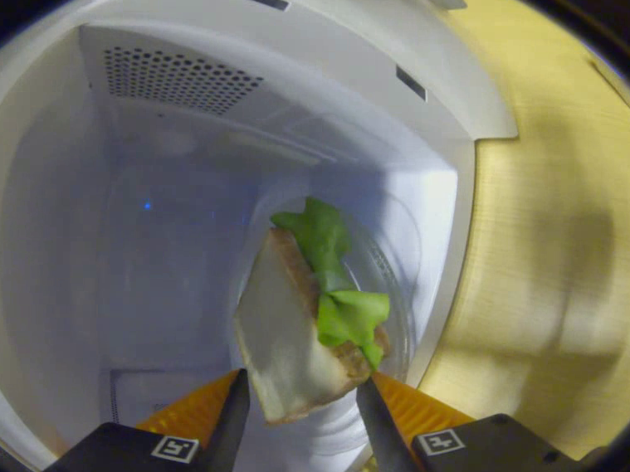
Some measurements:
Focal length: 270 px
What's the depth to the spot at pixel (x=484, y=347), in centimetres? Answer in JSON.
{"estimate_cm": 13.0}

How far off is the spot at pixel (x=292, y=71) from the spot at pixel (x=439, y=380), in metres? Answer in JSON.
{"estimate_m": 0.213}

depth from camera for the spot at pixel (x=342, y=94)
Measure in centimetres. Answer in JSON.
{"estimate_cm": 8.8}

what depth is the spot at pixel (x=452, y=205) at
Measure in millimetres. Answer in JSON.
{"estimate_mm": 128}

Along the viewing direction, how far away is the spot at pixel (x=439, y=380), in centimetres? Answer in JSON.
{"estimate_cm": 14.5}

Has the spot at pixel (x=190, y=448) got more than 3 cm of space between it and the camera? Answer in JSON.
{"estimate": true}

